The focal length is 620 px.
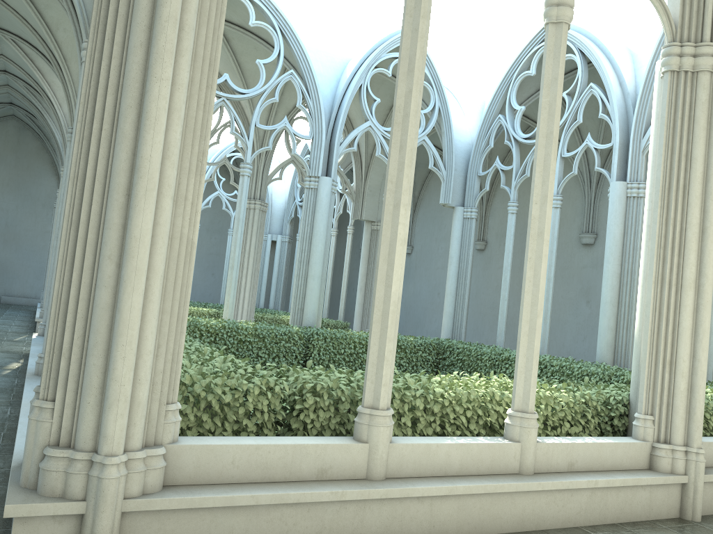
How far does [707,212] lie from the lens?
17.3ft

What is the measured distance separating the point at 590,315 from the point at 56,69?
1489cm

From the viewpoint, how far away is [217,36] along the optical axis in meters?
3.62

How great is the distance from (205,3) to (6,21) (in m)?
15.4

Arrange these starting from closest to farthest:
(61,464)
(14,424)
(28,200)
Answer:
(61,464), (14,424), (28,200)

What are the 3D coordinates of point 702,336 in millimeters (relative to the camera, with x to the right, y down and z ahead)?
(2911, 583, 5200)

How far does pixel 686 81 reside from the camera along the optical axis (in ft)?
17.8

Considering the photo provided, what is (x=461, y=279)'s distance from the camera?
14.6 metres

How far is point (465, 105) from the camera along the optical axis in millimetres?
16016

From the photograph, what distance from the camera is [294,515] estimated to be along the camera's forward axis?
11.8ft

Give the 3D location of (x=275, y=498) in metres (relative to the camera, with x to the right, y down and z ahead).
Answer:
(-0.46, 1.31, 3.49)

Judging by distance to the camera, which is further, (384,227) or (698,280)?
(698,280)

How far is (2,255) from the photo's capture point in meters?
25.5

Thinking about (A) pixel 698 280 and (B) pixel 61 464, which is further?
(A) pixel 698 280

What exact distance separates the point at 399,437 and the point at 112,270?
225cm

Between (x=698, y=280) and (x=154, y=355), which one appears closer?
(x=154, y=355)

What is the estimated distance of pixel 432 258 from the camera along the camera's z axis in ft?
76.8

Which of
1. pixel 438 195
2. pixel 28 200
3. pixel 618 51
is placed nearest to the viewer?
pixel 618 51

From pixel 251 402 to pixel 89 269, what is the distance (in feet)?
4.66

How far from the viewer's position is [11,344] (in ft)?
39.2

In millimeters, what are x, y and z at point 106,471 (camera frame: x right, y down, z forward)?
(-1232, 1009, 3038)

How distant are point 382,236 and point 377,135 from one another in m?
9.94

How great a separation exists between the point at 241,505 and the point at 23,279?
26059mm
